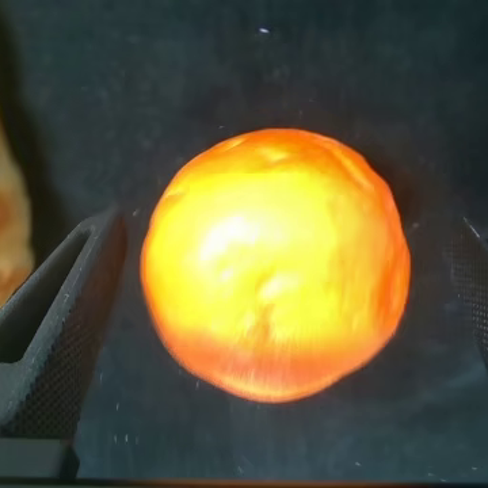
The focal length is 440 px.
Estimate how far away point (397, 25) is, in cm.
13.2
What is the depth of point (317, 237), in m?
0.089
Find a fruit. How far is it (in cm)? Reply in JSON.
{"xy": [277, 266], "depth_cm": 8.8}
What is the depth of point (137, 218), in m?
0.159
